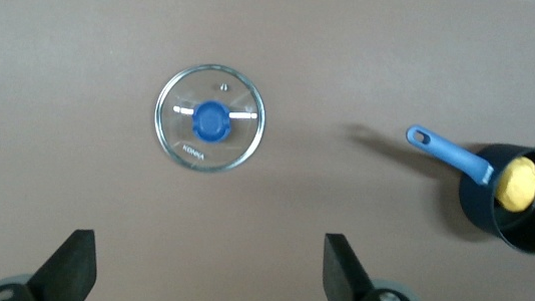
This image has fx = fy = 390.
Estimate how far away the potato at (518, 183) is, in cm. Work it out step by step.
Real size ≈ 9.2 cm
Edges: (510, 211), (527, 158)
Apparent size = √((527 - 510)² + (211 - 158)²) = 56 px
Depth = focal length × real size / apparent size = 390 × 9.2 / 56 = 64.1 cm
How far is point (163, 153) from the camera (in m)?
0.618
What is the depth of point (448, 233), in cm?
67.5
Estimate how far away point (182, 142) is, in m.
0.621
